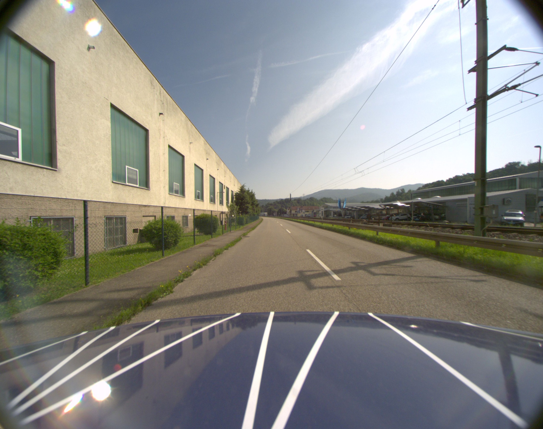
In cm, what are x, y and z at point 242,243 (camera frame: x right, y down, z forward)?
(-189, 164, 1184)

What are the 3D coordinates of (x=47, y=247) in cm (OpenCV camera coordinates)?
(-448, 62, 379)

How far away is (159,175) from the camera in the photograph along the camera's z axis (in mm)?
13787

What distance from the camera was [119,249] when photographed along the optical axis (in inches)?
394

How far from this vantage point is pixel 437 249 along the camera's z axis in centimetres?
684

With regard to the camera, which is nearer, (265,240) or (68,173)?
(68,173)

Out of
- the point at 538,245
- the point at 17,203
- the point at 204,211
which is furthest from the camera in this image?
the point at 204,211

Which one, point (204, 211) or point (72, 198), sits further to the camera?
point (204, 211)

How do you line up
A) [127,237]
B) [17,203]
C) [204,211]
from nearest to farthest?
[17,203] < [127,237] < [204,211]

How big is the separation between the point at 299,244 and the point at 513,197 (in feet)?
123

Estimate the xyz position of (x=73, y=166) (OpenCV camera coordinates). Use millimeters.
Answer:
(-7975, -1994, 7638)

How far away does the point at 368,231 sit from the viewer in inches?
530

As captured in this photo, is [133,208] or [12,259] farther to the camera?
[133,208]

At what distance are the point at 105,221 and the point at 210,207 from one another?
1695cm

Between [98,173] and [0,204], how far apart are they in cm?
368

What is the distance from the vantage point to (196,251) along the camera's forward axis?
8.66 meters

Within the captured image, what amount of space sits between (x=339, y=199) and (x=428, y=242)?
68.6m

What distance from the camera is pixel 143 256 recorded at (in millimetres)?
7415

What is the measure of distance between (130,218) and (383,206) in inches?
2059

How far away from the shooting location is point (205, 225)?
13822mm

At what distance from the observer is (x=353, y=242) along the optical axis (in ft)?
35.7

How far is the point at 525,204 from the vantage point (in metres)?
27.7

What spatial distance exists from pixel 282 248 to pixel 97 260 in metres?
7.60
